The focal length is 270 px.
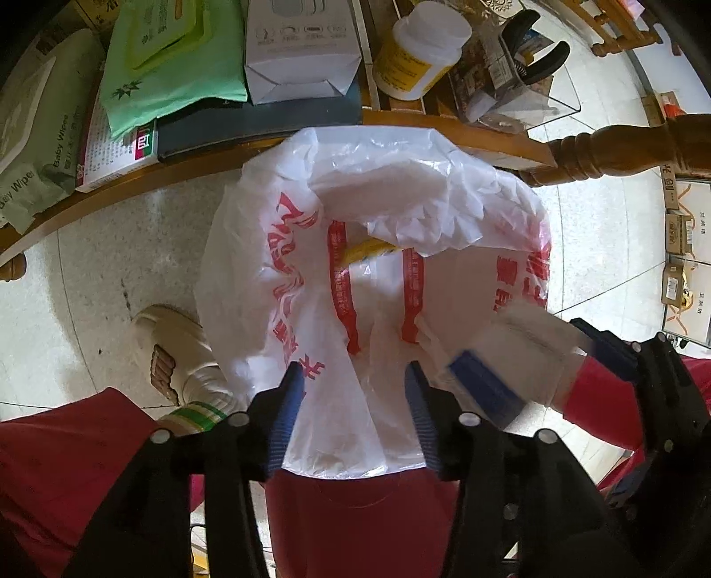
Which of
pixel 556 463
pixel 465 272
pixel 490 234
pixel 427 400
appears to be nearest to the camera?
pixel 556 463

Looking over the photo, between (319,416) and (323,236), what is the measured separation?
20.0 centimetres

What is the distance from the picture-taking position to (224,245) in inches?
4.86

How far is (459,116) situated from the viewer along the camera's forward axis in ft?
0.61

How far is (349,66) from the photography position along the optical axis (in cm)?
11.5

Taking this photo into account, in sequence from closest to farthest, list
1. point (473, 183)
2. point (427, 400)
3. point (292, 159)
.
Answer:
point (427, 400) < point (292, 159) < point (473, 183)

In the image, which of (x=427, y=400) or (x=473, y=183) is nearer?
(x=427, y=400)

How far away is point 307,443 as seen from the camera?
0.18 metres

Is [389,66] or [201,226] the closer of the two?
[389,66]

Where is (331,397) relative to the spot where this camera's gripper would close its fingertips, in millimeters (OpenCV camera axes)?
(-19, 52, 98)

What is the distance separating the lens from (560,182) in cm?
24.4

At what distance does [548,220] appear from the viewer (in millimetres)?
164

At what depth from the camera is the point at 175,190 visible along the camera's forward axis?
0.966 feet

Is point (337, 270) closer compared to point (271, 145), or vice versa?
point (271, 145)

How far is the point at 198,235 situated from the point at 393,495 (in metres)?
0.40

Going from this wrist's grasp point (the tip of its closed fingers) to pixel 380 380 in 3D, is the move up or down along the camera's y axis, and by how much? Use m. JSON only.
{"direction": "down", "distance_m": 0.049}

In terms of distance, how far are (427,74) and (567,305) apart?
602mm

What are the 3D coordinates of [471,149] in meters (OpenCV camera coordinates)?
(0.105, -0.134, 0.200)

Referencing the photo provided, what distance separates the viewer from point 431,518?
214mm

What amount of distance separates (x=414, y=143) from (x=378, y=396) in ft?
0.70

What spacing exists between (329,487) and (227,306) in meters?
0.26

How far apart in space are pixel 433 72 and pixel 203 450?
0.757 ft

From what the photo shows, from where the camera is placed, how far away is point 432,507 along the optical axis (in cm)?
22.8

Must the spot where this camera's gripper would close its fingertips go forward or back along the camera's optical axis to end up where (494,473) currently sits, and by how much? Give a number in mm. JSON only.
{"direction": "back", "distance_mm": 78}

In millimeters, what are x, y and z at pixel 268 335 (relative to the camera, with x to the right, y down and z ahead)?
(-53, 23, 164)

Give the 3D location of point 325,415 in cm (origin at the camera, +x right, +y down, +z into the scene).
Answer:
(-2.3, 9.6, 21.0)

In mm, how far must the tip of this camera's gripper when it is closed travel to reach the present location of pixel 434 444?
64
